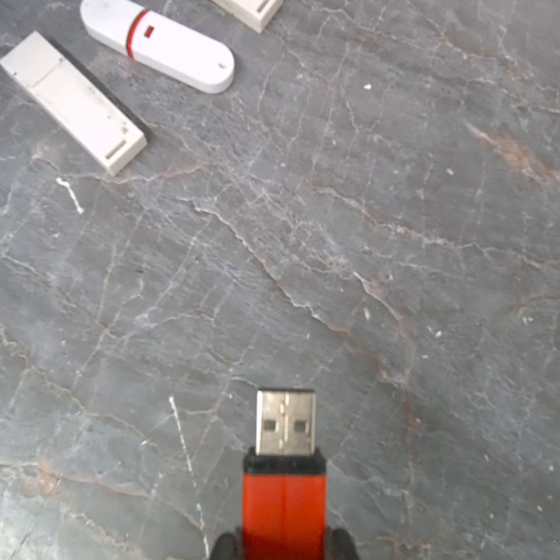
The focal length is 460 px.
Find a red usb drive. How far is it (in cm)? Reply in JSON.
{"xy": [282, 462], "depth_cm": 8.8}
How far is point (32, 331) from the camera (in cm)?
15.9
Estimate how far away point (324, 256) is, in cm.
17.6
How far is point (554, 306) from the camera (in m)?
0.182
